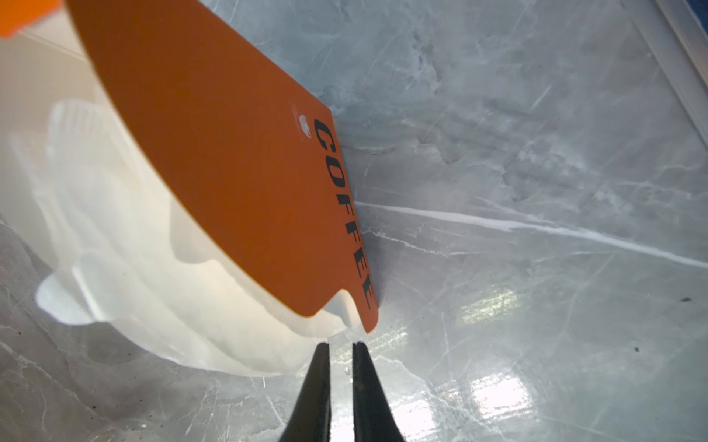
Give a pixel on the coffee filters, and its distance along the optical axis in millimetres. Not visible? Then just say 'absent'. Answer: column 134, row 268, 64 millimeters
